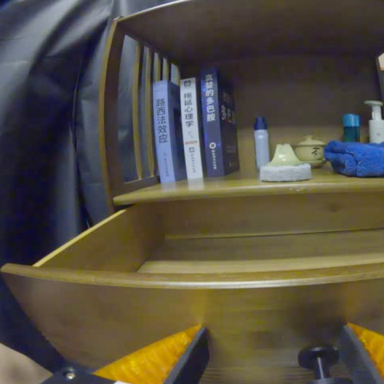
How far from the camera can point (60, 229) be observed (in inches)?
27.28

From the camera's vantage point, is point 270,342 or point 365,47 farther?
point 365,47

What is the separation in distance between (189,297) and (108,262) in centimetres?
21.9

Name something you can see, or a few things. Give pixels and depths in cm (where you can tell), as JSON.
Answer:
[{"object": "dark round knob", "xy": [321, 372]}, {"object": "pump bottle", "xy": [376, 122], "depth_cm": 47.1}, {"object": "countertop", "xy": [239, 188], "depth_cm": 33.1}, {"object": "small round pot", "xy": [311, 150], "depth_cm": 50.2}, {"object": "wooden drawer", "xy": [287, 308], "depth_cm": 11.9}, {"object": "slim bottle", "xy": [261, 142], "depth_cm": 55.1}]

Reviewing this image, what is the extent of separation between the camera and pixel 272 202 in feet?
1.388

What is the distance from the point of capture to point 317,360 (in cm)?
10.8

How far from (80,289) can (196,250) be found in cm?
29.1

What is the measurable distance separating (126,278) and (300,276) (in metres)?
0.102

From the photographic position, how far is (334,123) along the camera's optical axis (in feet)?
1.898

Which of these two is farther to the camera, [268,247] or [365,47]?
[365,47]

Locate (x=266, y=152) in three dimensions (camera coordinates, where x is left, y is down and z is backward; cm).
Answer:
(-15.9, -10.3, -55.5)

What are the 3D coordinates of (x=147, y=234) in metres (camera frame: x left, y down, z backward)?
(0.078, 0.078, -0.442)

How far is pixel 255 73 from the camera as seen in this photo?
2.047 feet

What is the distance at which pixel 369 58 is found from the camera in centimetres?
50.4

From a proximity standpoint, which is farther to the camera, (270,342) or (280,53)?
(280,53)

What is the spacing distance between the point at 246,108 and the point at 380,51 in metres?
0.401

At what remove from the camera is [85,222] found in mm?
756

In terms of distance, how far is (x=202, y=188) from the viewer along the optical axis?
0.366 meters
